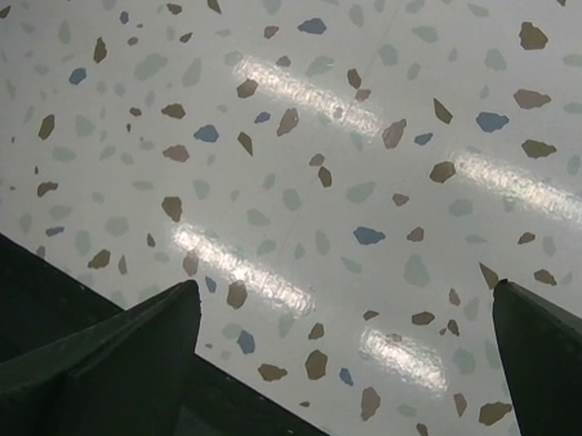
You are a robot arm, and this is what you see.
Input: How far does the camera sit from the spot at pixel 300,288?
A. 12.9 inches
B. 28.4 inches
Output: A
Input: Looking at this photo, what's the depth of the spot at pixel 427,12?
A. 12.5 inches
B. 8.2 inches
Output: A
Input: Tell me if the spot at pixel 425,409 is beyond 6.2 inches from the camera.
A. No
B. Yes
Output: B
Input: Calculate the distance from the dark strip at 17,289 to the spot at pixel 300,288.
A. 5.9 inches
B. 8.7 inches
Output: B
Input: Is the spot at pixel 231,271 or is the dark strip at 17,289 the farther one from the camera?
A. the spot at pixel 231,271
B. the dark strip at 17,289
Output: B
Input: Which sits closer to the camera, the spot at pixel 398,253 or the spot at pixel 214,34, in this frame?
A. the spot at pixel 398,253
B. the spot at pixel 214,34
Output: A
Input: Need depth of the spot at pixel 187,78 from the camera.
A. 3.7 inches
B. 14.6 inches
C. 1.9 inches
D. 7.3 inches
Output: B
